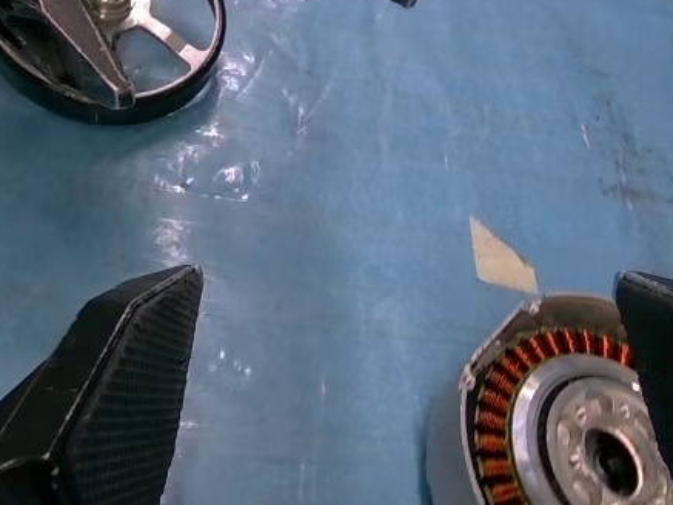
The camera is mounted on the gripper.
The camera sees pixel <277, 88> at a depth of 241 mm.
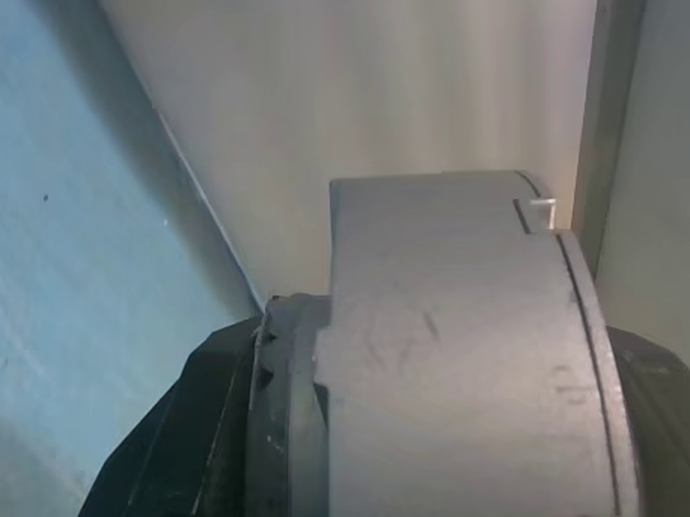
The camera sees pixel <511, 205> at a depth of 80 mm.
